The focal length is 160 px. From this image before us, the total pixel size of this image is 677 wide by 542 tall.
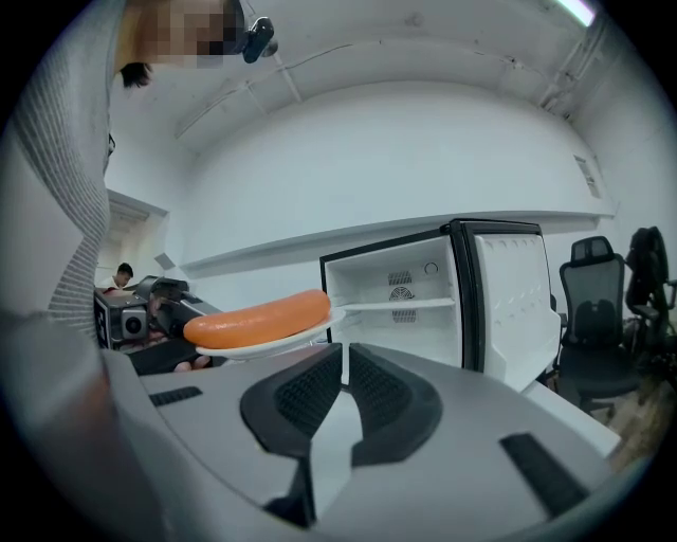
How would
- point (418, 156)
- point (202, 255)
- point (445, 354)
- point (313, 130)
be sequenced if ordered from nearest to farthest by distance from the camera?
point (445, 354) → point (418, 156) → point (313, 130) → point (202, 255)

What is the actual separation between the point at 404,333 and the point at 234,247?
1368 mm

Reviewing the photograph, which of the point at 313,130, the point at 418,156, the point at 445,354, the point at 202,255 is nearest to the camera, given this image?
the point at 445,354

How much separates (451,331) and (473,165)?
3.780ft

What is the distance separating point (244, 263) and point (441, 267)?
4.657 feet

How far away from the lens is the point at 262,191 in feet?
3.869

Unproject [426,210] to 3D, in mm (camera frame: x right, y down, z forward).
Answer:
(529, -355, 887)

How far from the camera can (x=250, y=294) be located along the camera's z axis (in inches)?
48.75

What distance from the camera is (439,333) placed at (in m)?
0.493

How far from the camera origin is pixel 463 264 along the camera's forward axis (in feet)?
0.923

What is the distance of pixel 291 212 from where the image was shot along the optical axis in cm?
108.9

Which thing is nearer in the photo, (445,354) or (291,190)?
(445,354)

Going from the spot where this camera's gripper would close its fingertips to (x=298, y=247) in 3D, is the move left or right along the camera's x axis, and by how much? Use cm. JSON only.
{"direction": "left", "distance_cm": 30.7}

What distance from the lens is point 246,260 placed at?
4.172ft

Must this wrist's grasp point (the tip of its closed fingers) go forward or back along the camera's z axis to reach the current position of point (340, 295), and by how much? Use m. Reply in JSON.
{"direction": "forward", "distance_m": 0.459}

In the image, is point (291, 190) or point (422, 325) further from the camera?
point (291, 190)

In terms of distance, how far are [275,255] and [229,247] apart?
1.494 feet

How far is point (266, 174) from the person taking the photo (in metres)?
1.196

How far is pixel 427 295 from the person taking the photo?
53.0 centimetres

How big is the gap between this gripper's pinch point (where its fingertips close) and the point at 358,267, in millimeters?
503

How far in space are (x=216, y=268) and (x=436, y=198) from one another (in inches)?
77.54

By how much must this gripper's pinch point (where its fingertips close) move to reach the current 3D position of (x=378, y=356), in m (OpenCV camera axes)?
(0.029, 0.000, -0.020)

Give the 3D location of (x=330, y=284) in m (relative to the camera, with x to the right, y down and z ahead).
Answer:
(-0.035, 0.056, 0.536)

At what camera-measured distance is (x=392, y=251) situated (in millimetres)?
425

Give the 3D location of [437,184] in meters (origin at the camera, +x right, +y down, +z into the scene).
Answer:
(0.626, -0.538, 0.879)

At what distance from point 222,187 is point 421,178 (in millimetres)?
1818

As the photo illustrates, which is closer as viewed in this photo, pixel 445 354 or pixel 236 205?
pixel 445 354
